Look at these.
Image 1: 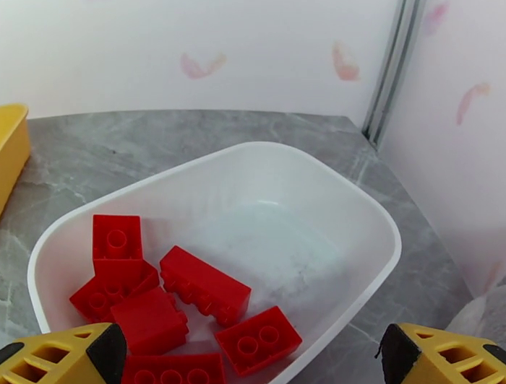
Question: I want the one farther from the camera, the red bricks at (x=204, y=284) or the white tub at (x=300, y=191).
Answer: the white tub

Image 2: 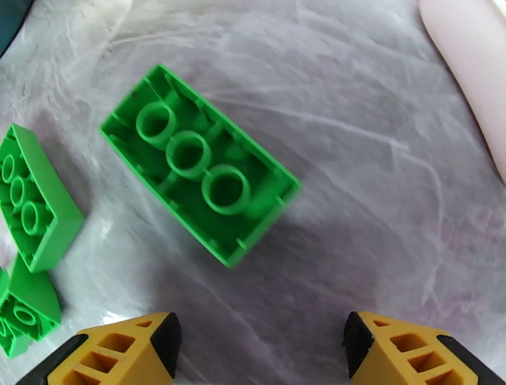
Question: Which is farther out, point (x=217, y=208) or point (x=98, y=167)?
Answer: point (x=98, y=167)

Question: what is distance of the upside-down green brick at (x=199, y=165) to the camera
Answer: 0.077 m

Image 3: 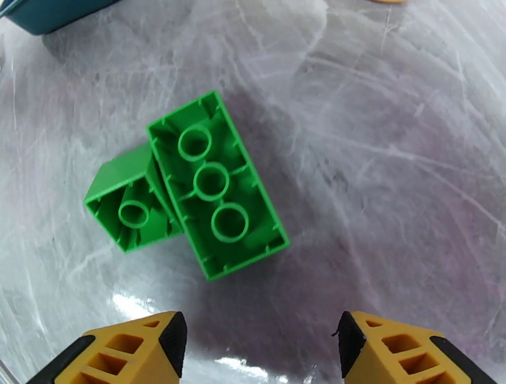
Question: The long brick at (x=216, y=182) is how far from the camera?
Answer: 0.098 m

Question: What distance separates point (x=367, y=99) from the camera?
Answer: 0.116 m

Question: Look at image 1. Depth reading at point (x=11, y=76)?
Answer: 0.337 m

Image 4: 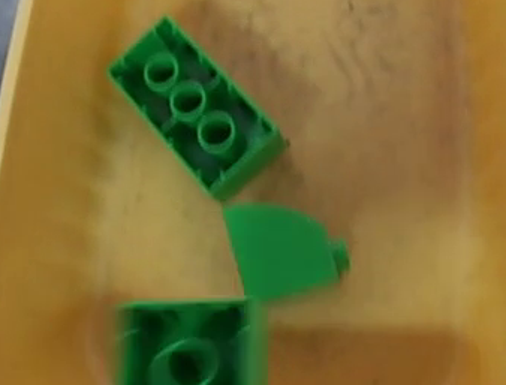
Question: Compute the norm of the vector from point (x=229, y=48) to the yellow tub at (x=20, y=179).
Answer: 0.098 m

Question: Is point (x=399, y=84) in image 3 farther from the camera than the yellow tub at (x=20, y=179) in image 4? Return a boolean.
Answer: false

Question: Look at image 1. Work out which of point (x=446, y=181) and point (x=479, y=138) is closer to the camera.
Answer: point (x=479, y=138)

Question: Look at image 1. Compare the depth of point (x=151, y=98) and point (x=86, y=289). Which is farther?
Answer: point (x=151, y=98)

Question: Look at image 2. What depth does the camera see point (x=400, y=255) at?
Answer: 0.094 m

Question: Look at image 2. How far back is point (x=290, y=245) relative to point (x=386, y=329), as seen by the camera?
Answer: 0.023 m

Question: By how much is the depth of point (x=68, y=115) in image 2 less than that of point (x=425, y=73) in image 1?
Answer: 0.275 m

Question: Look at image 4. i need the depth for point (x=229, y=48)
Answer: 0.243 m

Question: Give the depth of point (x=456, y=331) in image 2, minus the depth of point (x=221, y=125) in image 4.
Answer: -0.125 m

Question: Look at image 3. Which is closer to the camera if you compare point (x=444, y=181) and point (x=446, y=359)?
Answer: point (x=446, y=359)

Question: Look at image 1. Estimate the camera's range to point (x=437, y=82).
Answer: 0.356 m

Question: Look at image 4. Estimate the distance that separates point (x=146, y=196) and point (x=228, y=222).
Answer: 0.053 m

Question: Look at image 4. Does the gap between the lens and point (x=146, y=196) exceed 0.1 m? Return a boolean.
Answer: true

